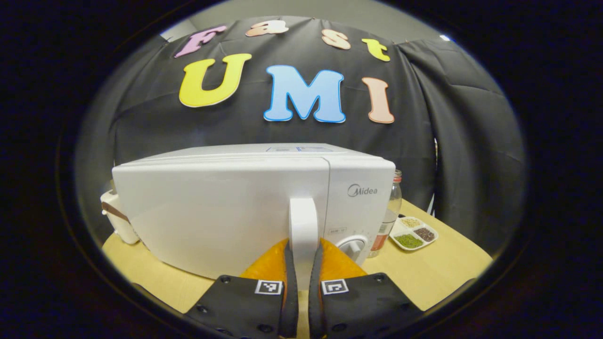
Point (426, 152) sits 678mm from the camera.
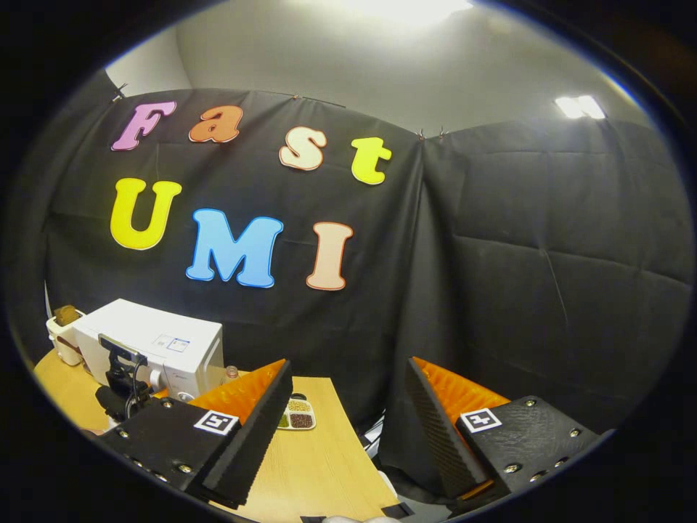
Point (345, 342) sits 993mm from the camera.
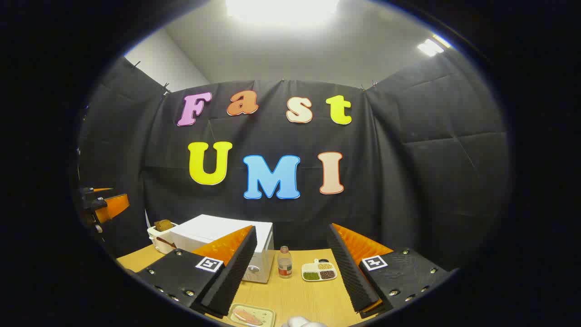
Point (363, 189) sits 902mm from the camera.
